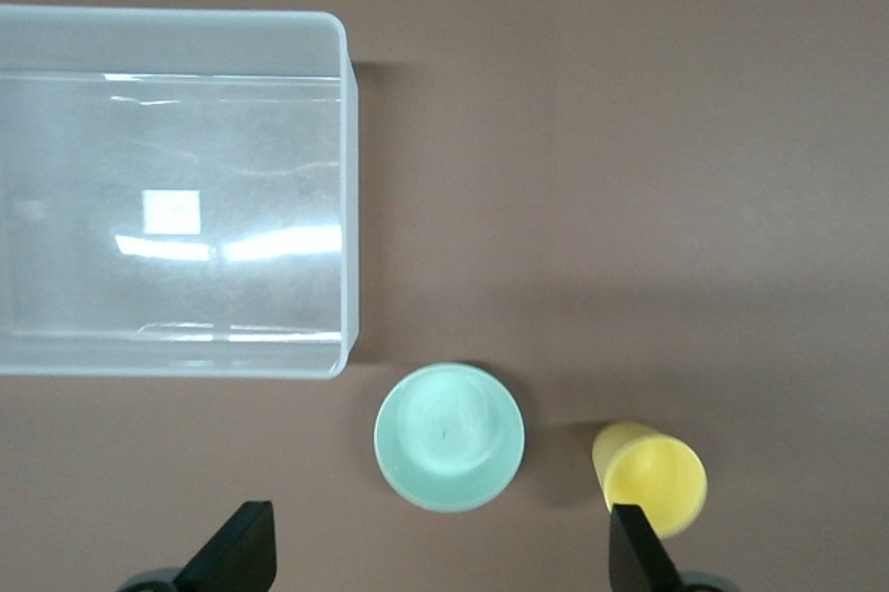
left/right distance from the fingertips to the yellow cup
right: 15.4cm
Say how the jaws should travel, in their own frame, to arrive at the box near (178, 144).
left: 23.6cm, up: 18.0cm, forward: 32.1cm
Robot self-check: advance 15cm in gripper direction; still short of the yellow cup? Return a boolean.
true
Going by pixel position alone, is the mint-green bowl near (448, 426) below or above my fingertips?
above
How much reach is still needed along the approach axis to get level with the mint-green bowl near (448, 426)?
around 33.1cm
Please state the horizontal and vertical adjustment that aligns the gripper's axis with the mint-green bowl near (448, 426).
left: 1.6cm, down: 5.8cm
